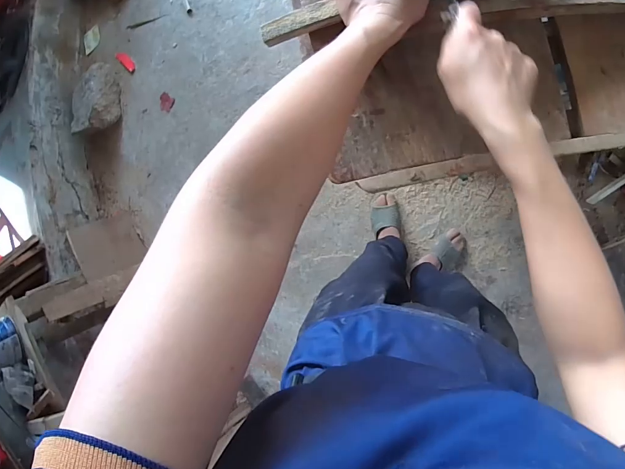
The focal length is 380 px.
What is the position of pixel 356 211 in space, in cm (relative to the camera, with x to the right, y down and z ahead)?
(14.6, -7.5, 125.2)

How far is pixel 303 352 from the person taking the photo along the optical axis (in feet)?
1.295

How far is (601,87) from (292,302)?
1.176 m

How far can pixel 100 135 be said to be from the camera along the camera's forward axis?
142.1cm

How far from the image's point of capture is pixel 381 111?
15.58 inches

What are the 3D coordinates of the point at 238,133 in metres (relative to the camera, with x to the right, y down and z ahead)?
(-0.042, -0.054, 0.200)

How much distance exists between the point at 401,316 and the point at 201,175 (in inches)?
10.78

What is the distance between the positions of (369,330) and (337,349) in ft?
0.129

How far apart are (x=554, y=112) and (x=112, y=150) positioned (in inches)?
62.51

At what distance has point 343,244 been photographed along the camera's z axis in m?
1.267

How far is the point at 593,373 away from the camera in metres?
0.209

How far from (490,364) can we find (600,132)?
0.978 ft

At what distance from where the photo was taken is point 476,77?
26.3 cm

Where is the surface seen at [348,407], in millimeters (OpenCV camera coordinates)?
(16, 94, 193)

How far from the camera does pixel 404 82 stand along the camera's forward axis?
0.384 metres

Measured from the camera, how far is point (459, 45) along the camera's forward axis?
0.274 metres

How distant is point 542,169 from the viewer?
0.243 m
